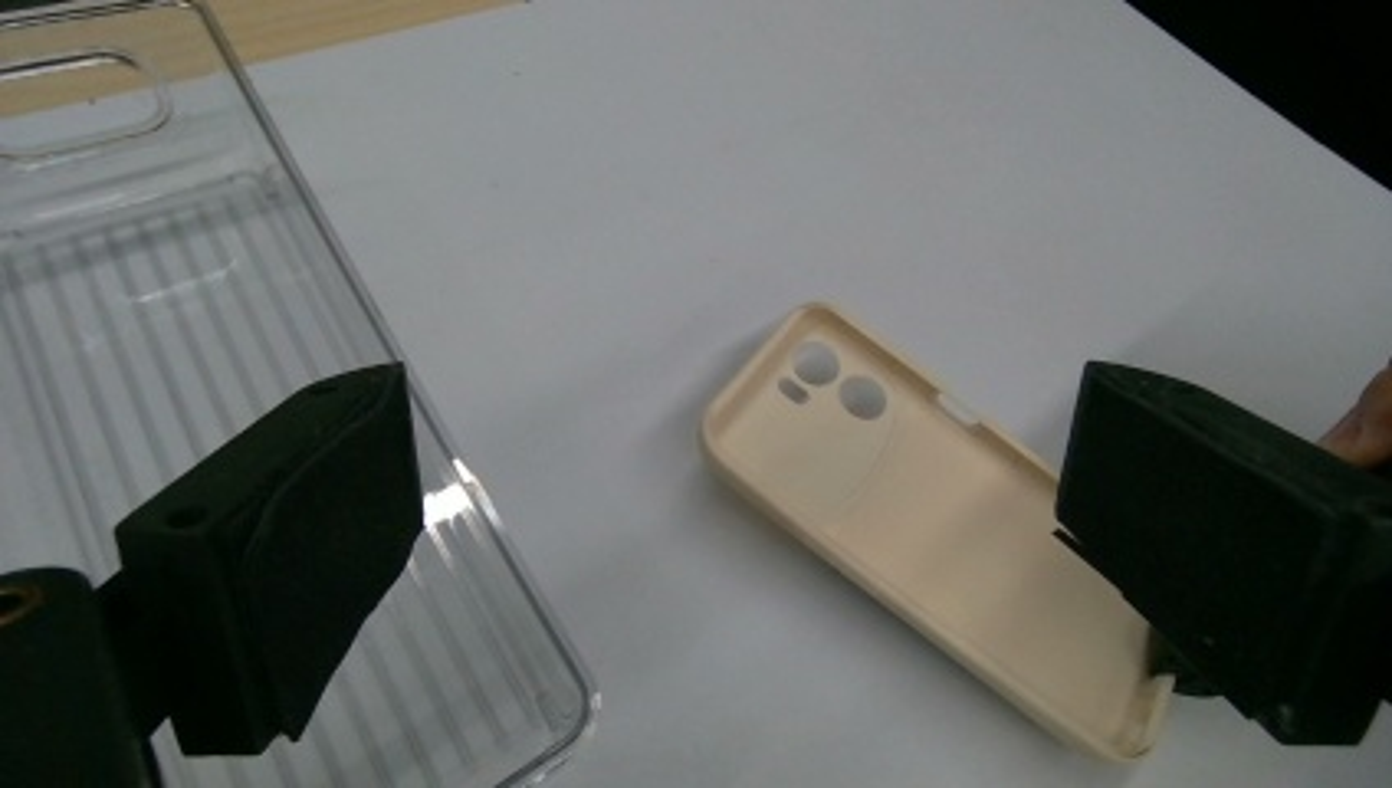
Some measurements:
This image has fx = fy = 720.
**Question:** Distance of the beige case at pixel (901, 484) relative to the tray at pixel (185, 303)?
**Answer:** Straight line: 0.265 m.

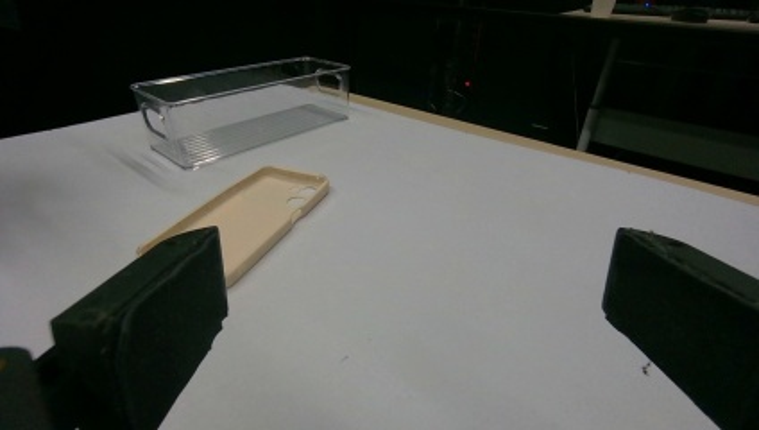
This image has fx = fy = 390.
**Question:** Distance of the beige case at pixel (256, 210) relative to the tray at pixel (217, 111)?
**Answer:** Straight line: 0.141 m.

